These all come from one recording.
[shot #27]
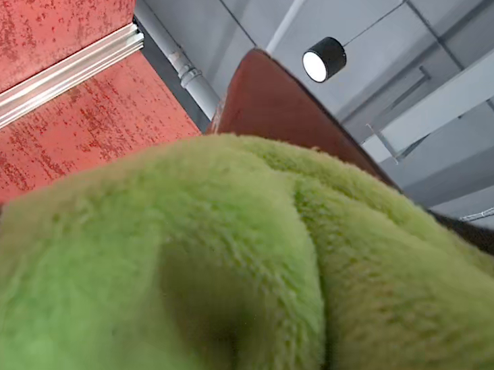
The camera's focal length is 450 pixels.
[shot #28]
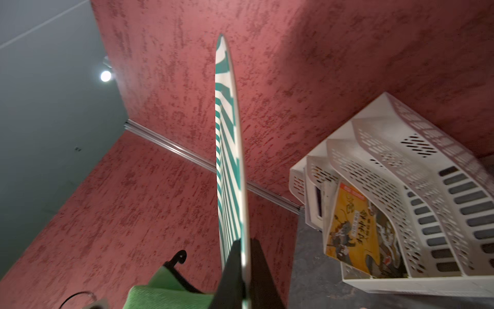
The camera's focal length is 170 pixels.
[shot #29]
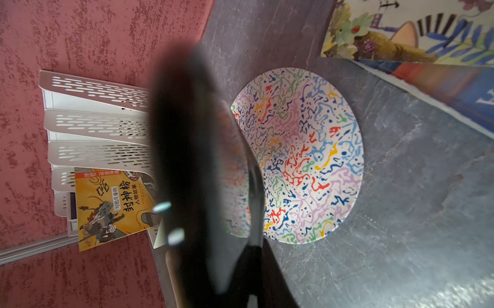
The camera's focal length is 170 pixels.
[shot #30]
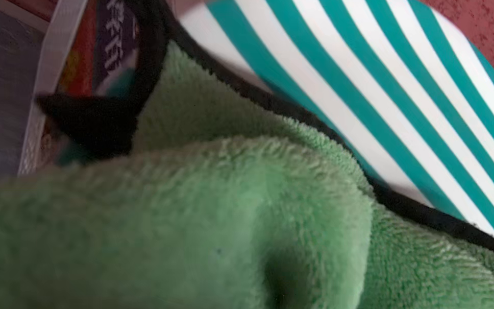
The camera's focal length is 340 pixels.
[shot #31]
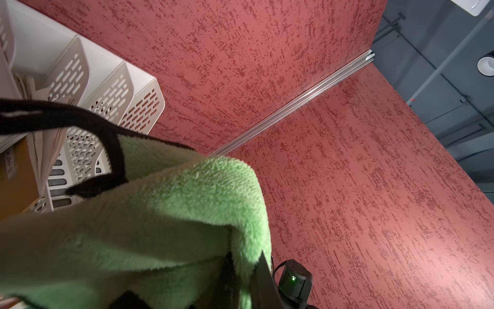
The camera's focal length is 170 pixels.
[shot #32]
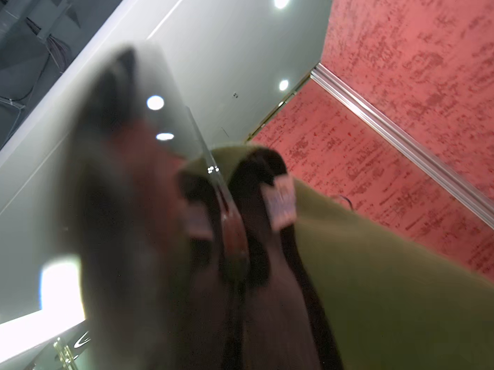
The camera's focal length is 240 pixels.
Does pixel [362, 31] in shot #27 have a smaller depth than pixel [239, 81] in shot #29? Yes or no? no
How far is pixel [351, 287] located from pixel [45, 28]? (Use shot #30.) 54.8 cm
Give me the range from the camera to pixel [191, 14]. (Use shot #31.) 35.6 cm
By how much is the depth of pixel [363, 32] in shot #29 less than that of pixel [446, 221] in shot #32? 53.2 cm
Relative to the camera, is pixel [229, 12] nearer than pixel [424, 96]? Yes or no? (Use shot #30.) yes
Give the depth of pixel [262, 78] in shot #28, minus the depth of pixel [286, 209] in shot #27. 33.0 cm
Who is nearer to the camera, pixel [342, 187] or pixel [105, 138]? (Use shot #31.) pixel [105, 138]
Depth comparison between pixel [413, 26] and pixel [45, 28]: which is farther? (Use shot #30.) pixel [45, 28]
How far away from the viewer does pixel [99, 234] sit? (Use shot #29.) 36.2 cm
